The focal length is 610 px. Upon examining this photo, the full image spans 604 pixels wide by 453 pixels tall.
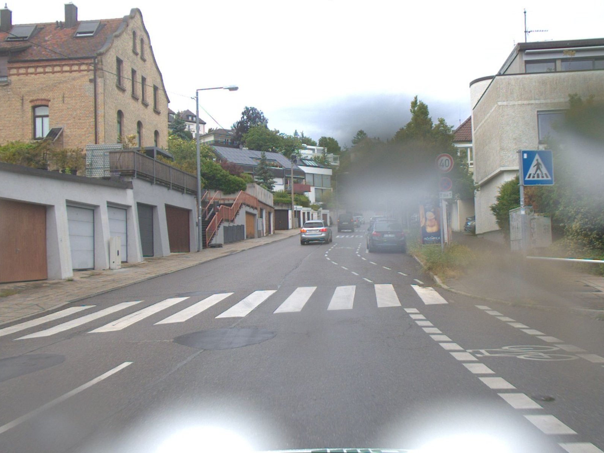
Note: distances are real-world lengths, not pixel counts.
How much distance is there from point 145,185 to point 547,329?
21184 mm

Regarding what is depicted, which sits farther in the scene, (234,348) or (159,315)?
(159,315)

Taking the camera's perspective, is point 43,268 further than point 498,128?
No

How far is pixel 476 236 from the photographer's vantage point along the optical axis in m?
36.7

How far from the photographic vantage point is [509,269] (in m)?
17.9

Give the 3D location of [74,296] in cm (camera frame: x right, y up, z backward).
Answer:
(-581, -172, -1591)

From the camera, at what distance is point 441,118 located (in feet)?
74.1

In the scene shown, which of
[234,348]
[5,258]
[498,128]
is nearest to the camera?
[234,348]

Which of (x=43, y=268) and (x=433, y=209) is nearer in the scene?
(x=43, y=268)

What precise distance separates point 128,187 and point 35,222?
6489 millimetres

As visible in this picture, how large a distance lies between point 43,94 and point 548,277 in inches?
1173

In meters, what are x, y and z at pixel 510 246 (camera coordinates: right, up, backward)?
(9.22, -0.86, -26.61)

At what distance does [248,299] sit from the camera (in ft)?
45.2

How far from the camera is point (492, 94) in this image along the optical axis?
29.2 meters

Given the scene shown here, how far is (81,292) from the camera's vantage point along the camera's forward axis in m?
16.7

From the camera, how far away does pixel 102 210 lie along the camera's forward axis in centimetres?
2277

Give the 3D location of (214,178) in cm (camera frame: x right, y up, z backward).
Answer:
(-744, 388, -5206)

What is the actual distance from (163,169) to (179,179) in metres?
2.34

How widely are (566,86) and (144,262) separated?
20.4 meters

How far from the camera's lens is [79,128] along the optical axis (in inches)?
1369

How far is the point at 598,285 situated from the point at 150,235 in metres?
19.7

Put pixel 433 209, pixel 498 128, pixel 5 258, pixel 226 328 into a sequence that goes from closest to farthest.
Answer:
pixel 226 328 → pixel 5 258 → pixel 433 209 → pixel 498 128

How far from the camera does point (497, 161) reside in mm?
28513
